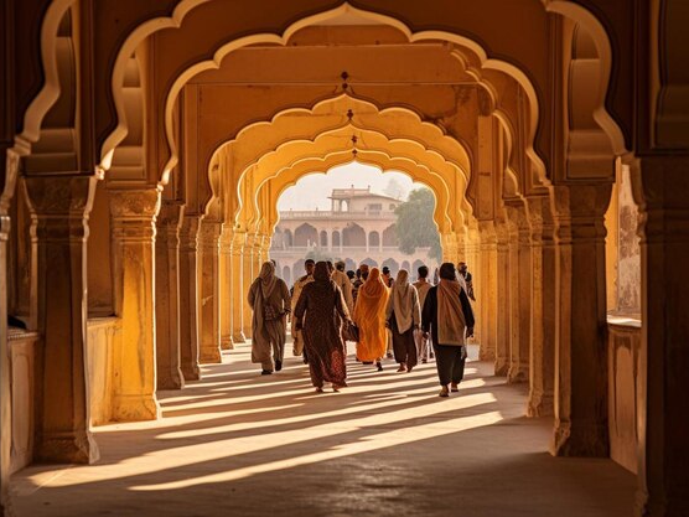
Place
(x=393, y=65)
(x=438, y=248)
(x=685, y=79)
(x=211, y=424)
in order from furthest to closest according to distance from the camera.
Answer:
(x=438, y=248) → (x=393, y=65) → (x=211, y=424) → (x=685, y=79)

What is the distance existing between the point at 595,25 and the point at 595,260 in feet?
8.17

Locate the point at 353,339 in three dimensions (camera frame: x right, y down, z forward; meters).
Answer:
(0.12, 1.08, 16.23)

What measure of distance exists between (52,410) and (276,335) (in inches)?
328

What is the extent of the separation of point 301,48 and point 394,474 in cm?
752

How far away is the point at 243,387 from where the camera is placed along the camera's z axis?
15056mm

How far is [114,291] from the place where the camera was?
469 inches

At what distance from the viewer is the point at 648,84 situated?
22.2 feet

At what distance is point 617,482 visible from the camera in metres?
7.90

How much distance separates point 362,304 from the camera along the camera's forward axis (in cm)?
1758

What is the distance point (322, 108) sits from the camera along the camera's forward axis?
1794cm

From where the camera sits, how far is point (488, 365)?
1845 centimetres

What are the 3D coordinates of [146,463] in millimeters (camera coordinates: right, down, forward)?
(-1445, 1495, 8853)

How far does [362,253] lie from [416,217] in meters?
4.60

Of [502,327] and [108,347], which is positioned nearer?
[108,347]

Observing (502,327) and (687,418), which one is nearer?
(687,418)

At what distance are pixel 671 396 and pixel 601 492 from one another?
1.21 m

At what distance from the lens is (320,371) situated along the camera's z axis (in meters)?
14.3

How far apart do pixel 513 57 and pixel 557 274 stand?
174cm

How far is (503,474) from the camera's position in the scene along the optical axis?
8265mm

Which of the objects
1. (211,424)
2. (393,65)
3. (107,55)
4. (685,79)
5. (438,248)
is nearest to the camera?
(685,79)

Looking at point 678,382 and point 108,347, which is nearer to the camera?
point 678,382

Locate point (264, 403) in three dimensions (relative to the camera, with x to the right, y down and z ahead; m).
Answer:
(-0.87, 1.58, 13.16)
